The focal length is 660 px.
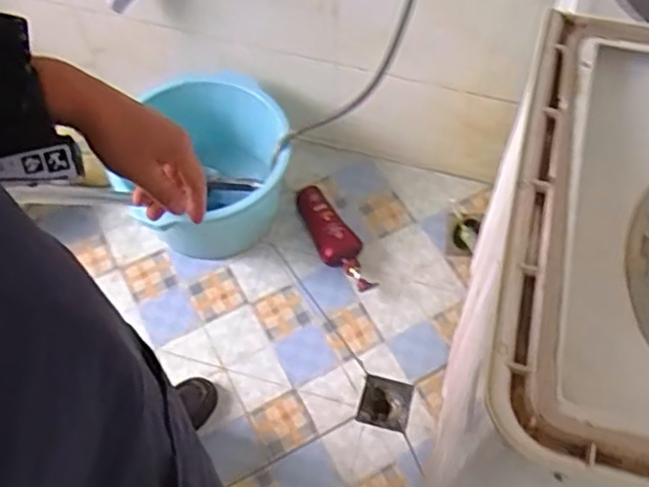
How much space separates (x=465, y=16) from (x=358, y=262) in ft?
1.726

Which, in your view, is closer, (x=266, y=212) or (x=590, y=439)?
(x=590, y=439)

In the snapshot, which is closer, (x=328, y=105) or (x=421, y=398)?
(x=421, y=398)

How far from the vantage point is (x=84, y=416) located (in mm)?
268

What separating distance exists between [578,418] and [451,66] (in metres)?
1.024

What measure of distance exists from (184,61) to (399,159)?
542mm

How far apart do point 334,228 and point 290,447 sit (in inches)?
18.16

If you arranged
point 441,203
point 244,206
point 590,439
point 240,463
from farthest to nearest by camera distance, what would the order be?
point 441,203, point 244,206, point 240,463, point 590,439

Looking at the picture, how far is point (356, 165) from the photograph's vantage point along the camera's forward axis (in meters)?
1.611

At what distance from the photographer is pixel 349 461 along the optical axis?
1.243 meters

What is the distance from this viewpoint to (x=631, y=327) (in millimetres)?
446

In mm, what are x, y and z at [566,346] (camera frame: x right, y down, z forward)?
(154, 66, 419)

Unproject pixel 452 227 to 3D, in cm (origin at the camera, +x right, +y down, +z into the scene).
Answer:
(28.5, -3.6, 146.9)

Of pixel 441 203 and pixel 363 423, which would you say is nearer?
pixel 363 423

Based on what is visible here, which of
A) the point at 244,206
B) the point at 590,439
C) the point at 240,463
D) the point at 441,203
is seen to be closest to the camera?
the point at 590,439

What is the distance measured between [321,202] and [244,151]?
24.0cm

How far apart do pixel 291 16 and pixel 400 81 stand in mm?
258

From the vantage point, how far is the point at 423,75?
134.0 centimetres

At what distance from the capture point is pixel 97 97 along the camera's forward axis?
0.484 m

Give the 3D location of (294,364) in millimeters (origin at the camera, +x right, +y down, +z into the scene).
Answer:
(-60, 244, 1341)

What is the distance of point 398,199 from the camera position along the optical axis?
1529mm

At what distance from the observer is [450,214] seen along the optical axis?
4.782ft

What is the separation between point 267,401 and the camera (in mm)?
1300
